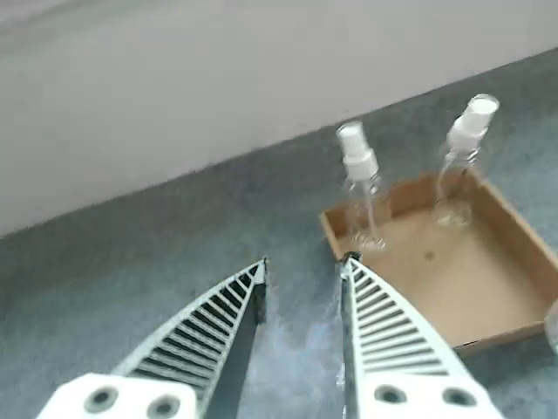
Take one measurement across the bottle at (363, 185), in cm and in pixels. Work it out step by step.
Physical size ≈ 3.1 cm
Edges: (345, 188), (382, 184)
Size in pixels = sqrt((382 - 345)^2 + (188 - 184)^2) = 37 px
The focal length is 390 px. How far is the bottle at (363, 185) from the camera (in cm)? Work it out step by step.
Depth = focal length * physical size / size in pixels = 390 * 3.1 / 37 = 32.7 cm
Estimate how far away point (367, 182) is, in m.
0.31
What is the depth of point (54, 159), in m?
0.45
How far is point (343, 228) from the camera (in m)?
0.40
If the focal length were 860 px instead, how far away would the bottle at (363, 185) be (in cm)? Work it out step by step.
Depth = focal length * physical size / size in pixels = 860 * 3.1 / 37 = 72.1 cm
